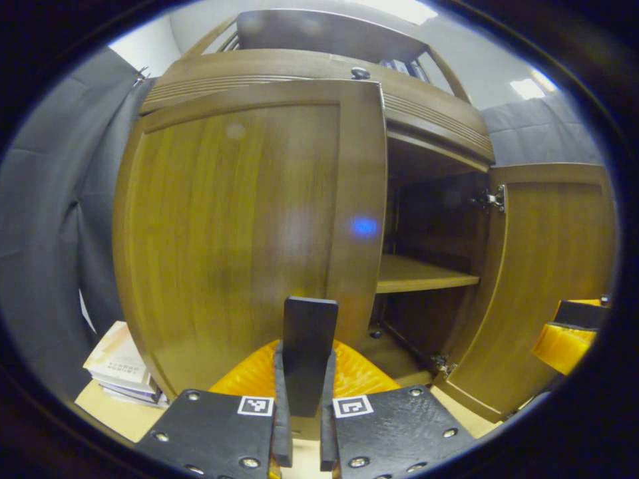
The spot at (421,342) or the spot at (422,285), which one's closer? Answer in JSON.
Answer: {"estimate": "spot at (422,285)"}
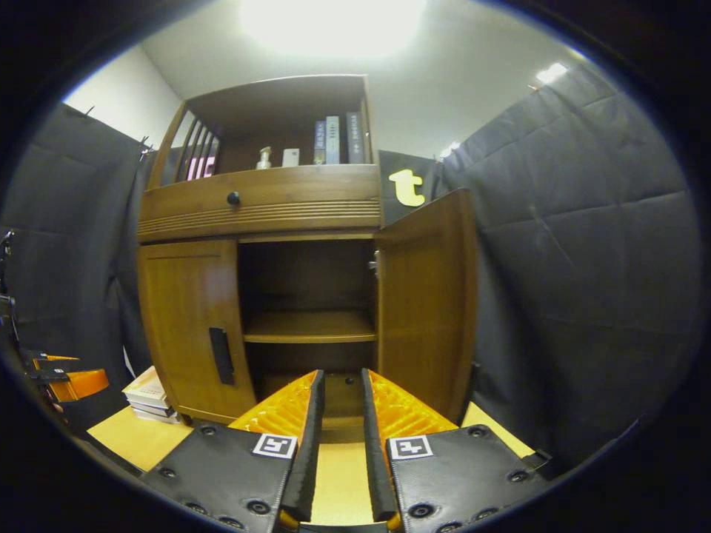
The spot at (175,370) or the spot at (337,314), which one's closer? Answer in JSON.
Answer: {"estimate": "spot at (175,370)"}
